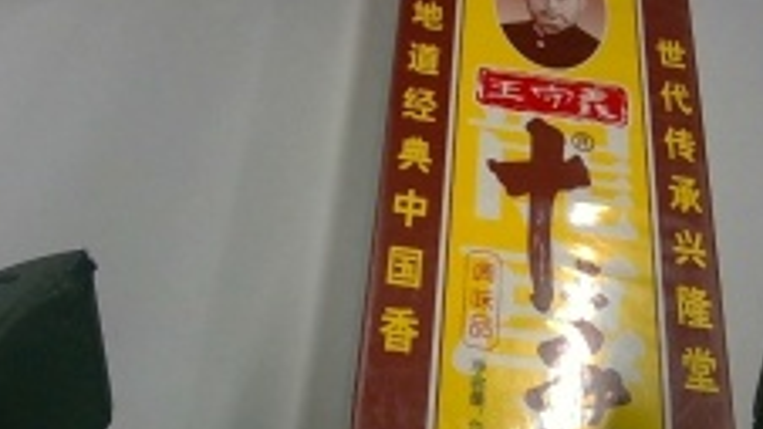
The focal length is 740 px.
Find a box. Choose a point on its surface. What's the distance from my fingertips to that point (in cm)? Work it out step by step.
Where the fingertips would meet: pixel (416, 289), depth ≈ 10.8 cm
Box: pixel (545, 393), depth ≈ 11.0 cm
Ahead = object depth − fingertip depth = 11.0 − 10.8 = 0.2 cm
Right of the fingertips ≈ 1.9 cm
Down from the fingertips ≈ 1.5 cm
Straight-line distance = √(ahead² + right² + down²) = √(0.2² + 1.9² + 1.5²) = 2.4 cm
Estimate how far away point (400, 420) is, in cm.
10.6
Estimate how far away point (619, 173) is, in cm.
12.8
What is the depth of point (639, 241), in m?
0.123
